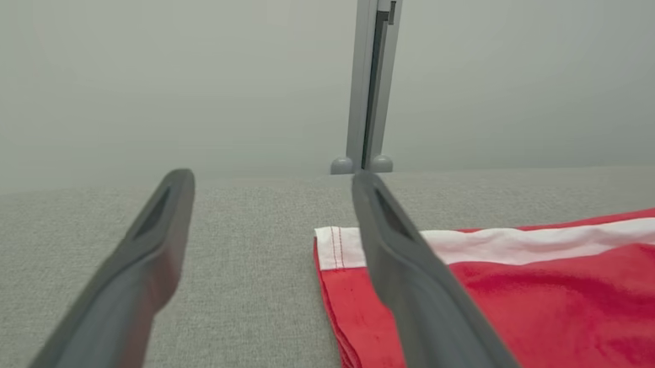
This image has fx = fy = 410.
Estimate the camera's range to pixel (331,274). [centimeters] Format: JSON
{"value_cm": 27.6}
How much distance lies between pixel (330,280) and pixel (454,31), point to point? [centimeters] Format: JSON
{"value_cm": 51.5}
In this picture, how far from the camera is pixel (254,193)? [centimeters] Format: JSON
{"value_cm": 40.1}
Give me the depth of pixel (330,280). [centimeters] Format: JSON
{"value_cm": 27.2}
